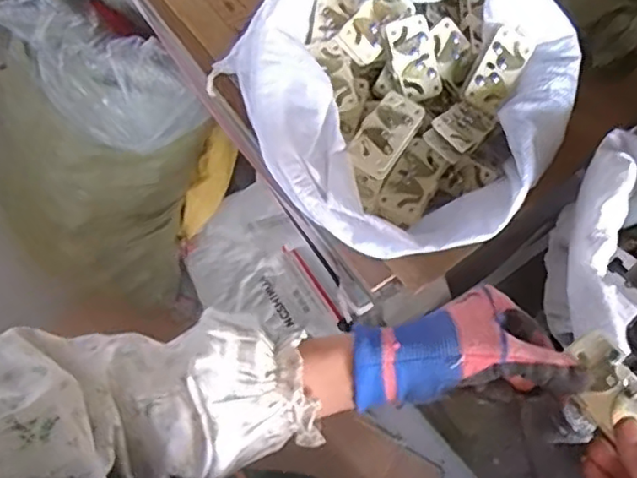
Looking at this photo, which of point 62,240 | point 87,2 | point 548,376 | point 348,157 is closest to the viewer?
point 548,376

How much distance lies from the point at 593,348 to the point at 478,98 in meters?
0.288

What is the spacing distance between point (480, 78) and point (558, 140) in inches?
3.88

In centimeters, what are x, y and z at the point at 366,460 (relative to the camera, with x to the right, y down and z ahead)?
(11.2, 49.8, 135.4)

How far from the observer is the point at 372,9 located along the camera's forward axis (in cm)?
57.3

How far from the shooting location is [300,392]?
1.219 feet

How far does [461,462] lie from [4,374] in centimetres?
117.3

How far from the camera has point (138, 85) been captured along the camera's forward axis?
3.553ft

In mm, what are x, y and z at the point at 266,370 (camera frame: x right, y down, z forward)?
(-31, 81, 379)

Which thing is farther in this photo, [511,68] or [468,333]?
[511,68]

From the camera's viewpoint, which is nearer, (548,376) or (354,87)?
(548,376)

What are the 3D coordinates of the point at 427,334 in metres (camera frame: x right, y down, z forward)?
(0.070, 0.061, 0.378)

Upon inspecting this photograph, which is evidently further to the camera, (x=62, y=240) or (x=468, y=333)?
(x=62, y=240)

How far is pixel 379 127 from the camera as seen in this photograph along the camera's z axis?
0.550 meters

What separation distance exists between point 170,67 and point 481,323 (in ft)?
2.845

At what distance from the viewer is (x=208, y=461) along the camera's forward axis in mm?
368

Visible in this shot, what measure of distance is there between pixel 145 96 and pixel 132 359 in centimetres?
80.1

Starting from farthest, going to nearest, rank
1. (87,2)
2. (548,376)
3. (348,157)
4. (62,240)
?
(62,240)
(87,2)
(348,157)
(548,376)

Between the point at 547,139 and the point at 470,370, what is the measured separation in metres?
0.294

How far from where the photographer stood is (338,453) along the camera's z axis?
136.4 centimetres

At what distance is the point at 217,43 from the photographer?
2.523ft

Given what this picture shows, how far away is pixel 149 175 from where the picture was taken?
1.245 meters

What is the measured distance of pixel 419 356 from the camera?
364 mm
